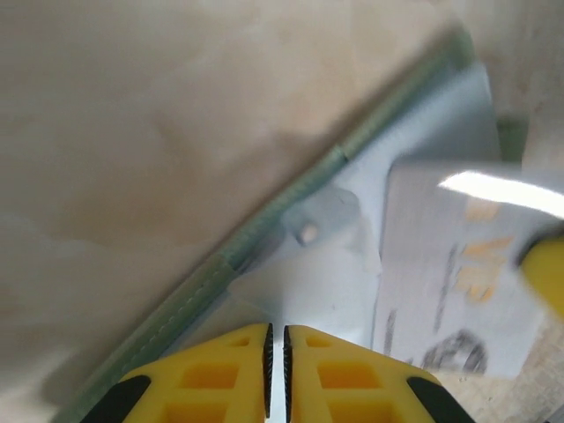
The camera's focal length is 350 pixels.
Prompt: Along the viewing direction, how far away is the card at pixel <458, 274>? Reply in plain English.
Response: Looking through the camera, the card at pixel <458, 274> is about 0.115 meters away.

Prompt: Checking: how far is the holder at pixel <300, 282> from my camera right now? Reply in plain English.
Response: From the look of it, the holder at pixel <300, 282> is 0.109 meters from the camera.

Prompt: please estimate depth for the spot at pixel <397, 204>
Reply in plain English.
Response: The scene depth at the spot at pixel <397, 204> is 0.109 meters.

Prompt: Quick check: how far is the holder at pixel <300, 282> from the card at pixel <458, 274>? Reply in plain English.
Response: The 3D distance between the holder at pixel <300, 282> and the card at pixel <458, 274> comes to 0.054 meters.

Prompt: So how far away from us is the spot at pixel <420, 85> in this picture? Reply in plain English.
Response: Seen from the camera, the spot at pixel <420, 85> lies at a depth of 0.109 meters.

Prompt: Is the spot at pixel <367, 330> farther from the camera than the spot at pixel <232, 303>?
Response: Yes

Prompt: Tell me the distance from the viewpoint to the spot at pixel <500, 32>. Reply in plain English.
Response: The camera sees the spot at pixel <500, 32> at a depth of 0.119 meters.

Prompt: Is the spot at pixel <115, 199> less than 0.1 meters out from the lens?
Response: Yes

